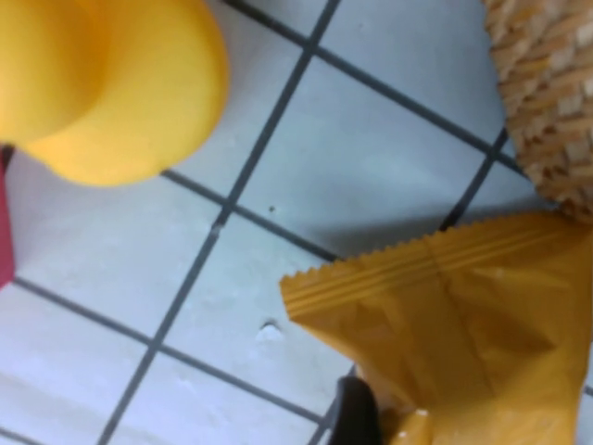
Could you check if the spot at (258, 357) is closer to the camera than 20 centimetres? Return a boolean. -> true
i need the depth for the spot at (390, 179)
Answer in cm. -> 12.6
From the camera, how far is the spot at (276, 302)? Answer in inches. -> 5.3
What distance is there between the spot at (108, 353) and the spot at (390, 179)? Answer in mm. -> 79
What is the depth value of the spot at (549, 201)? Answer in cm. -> 13.0
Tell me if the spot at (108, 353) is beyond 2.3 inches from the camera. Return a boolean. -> true
